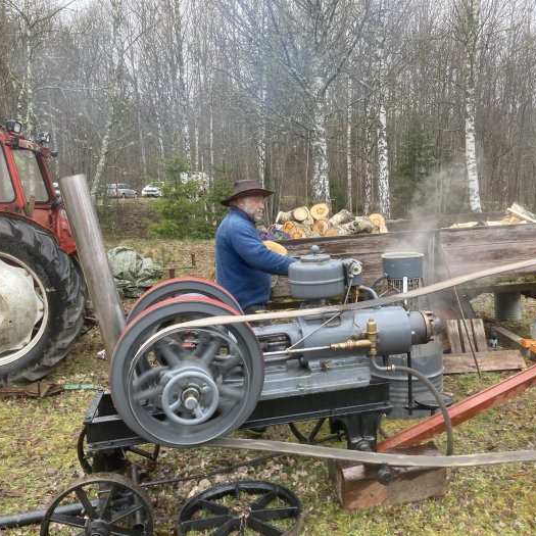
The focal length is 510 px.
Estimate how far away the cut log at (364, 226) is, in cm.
831.2
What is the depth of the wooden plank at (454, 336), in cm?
526.2
